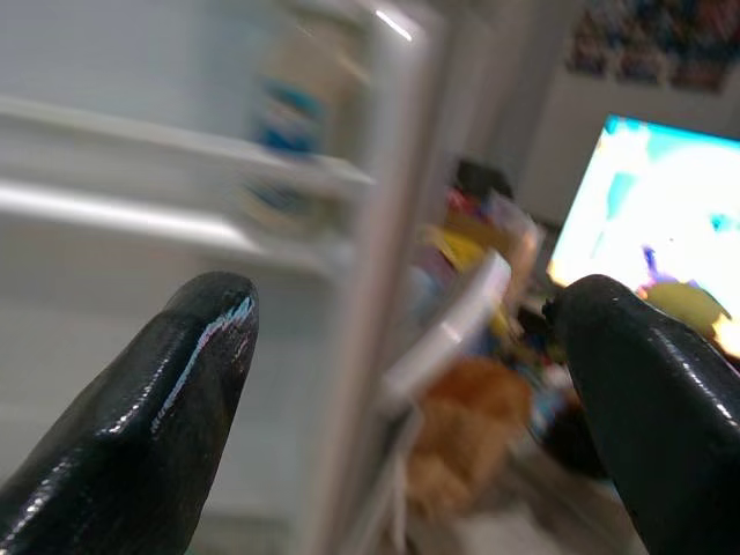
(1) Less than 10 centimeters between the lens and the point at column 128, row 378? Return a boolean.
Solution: True
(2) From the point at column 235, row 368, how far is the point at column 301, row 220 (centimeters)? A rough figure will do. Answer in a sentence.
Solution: As the crow flies, the point at column 235, row 368 to the point at column 301, row 220 is 16 centimeters.
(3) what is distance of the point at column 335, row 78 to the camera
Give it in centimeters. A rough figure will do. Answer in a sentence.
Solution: The depth of the point at column 335, row 78 is 22 centimeters.
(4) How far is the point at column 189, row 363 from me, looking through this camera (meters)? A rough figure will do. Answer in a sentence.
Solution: Relative to the camera, the point at column 189, row 363 sits at a depth of 0.07 meters.
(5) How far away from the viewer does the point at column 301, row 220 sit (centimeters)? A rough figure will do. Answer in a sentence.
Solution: From the viewpoint of this photo, the point at column 301, row 220 is 24 centimeters away.
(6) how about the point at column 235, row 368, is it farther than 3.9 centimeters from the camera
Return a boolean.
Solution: True
